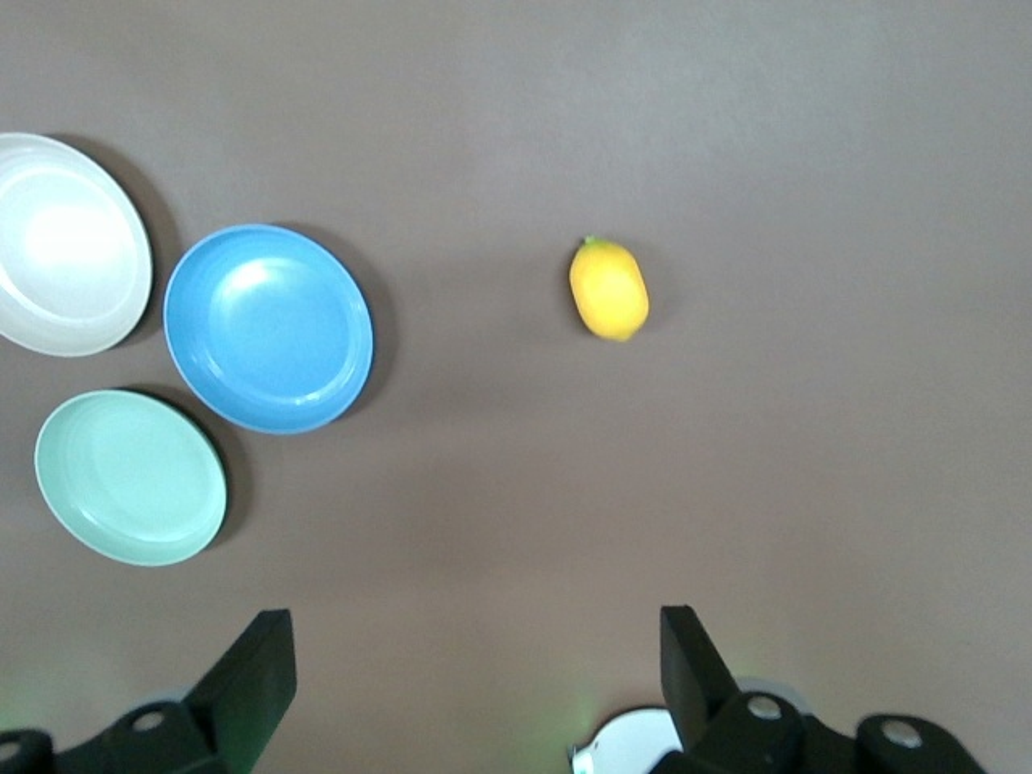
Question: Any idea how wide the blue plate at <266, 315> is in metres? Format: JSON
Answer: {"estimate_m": 0.20}

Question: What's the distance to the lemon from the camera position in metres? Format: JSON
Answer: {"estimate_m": 0.50}

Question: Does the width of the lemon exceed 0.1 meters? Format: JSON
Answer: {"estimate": false}

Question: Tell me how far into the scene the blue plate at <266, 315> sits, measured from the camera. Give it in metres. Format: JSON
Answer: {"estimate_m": 0.58}

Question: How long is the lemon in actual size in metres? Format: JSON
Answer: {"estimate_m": 0.09}

